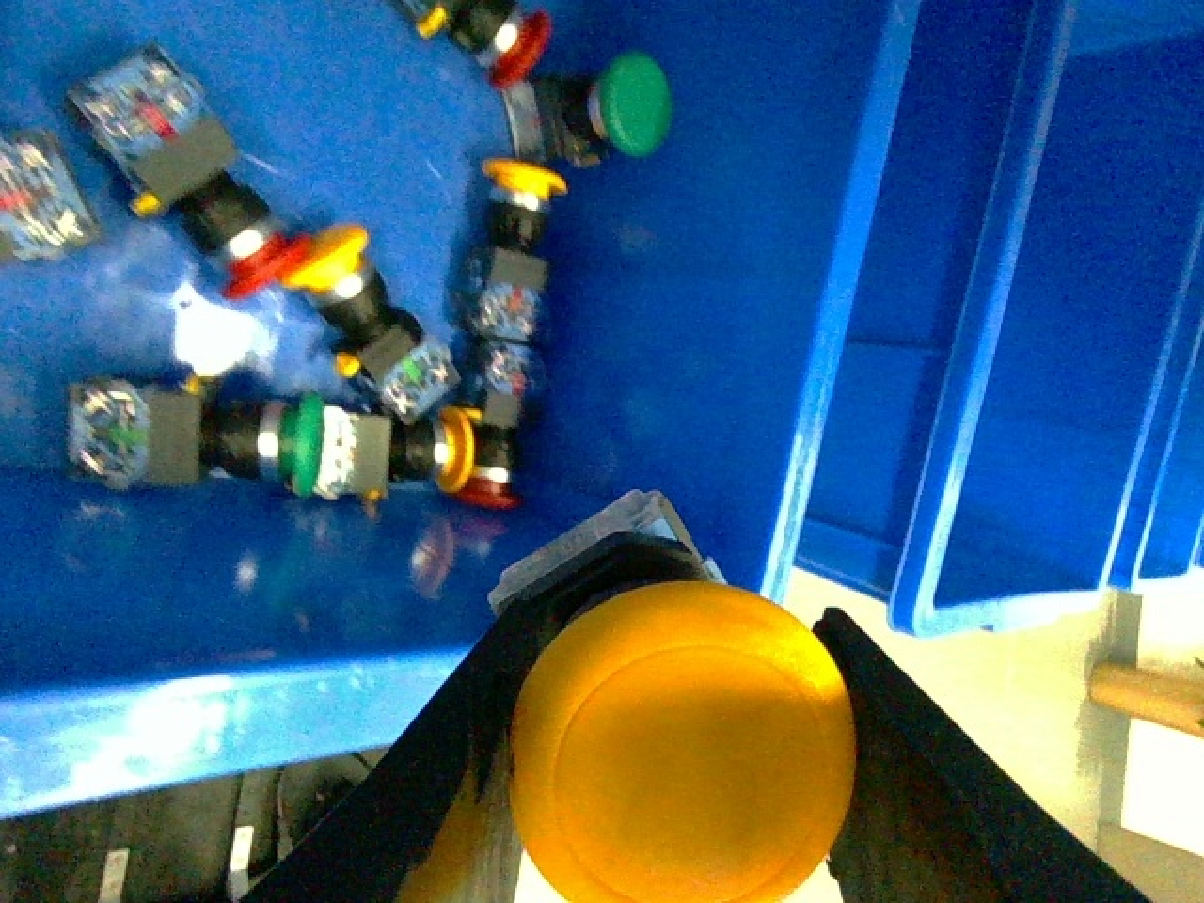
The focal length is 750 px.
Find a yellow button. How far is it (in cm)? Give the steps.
Position in the image: (683, 744)
Edge pixels: (512, 743), (853, 743)
Size in the image = 853 - 512 = 341 px
Real size ≈ 3.6 cm
Distance from the camera = focal length · real size / size in the image = 750 · 3.6 / 341 = 7.9 cm
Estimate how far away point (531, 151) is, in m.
0.346
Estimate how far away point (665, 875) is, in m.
0.076
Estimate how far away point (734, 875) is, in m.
0.077
